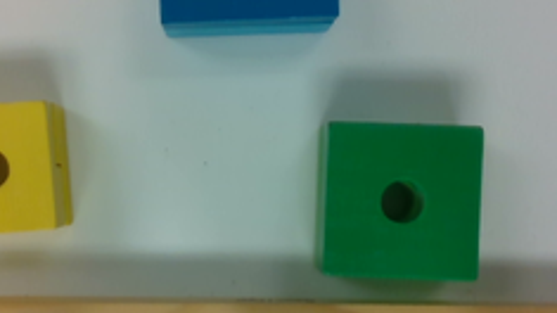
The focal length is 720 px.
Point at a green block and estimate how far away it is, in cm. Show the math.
Pixel: (399, 183)
Opposite edges: (321, 199), (480, 204)
Size in pixels = √((480 - 321)² + (204 - 199)²) = 159 px
Real size ≈ 6.0 cm
Distance from the camera = focal length × real size / size in pixels = 720 × 6.0 / 159 = 27.2 cm
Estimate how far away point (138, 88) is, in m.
0.31
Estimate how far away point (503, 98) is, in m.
0.31
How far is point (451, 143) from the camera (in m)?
0.28
